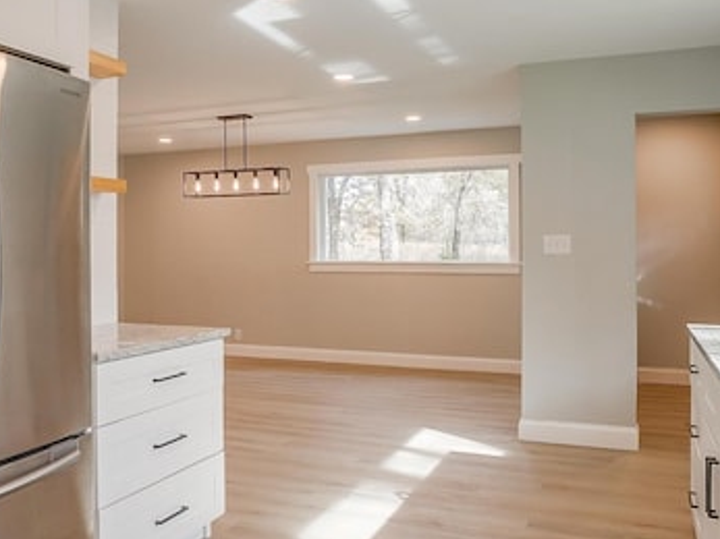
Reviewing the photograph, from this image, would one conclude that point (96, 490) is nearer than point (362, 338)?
Yes

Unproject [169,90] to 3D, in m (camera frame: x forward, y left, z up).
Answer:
(4.90, 1.40, 1.31)

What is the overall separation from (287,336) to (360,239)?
4.45ft

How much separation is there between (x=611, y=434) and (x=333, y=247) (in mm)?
3927

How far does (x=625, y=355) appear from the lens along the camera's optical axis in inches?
166

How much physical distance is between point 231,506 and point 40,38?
2228mm

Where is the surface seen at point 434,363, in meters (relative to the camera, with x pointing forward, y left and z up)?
(6.91, -0.75, -0.95)

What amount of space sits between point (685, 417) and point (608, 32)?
9.27 ft

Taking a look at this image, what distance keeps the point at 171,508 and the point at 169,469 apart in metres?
0.16

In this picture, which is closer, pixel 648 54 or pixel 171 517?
pixel 171 517

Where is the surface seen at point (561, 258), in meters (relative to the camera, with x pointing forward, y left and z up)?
(4.29, -1.26, 0.07)

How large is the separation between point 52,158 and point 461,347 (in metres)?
5.40

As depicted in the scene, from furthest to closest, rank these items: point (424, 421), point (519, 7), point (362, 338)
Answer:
point (362, 338)
point (424, 421)
point (519, 7)

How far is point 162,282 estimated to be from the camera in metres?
8.08

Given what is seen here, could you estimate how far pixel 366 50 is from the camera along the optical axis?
3981 mm

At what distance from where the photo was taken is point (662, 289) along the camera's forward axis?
6.03 meters

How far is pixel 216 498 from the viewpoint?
2.86 metres

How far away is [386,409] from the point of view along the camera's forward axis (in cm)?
519

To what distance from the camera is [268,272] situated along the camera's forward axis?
7.59 m

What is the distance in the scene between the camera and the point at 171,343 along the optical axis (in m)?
2.52

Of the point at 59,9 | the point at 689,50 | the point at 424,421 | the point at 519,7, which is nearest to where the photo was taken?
the point at 59,9

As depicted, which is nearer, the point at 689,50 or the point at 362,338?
the point at 689,50

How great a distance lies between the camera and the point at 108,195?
2.98m
